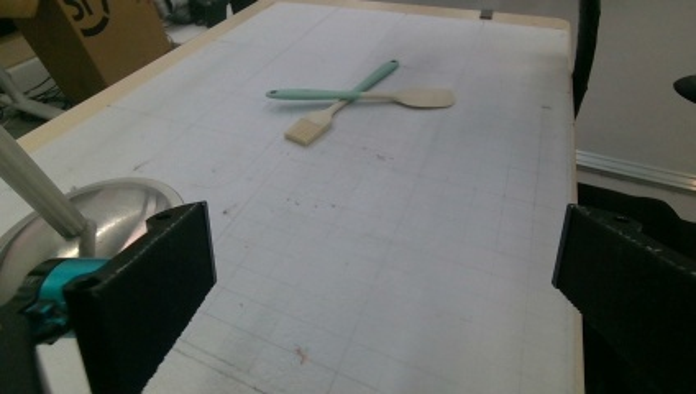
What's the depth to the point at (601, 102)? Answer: 1253 millimetres
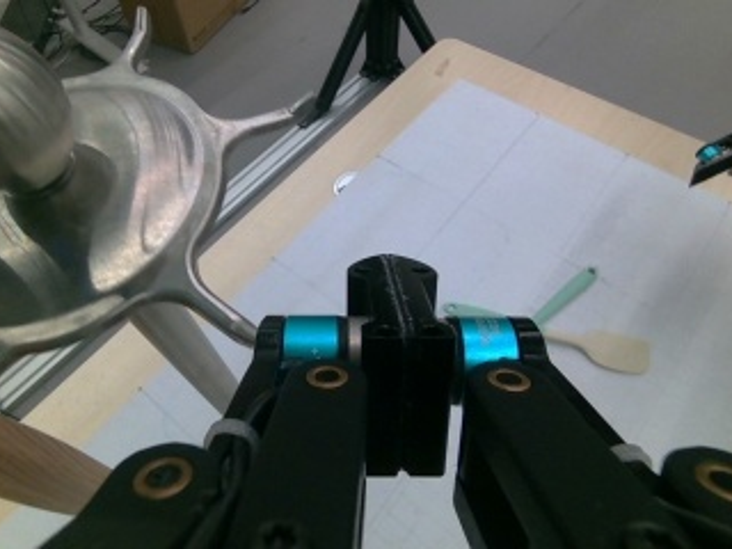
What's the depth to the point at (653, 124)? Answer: 703 millimetres
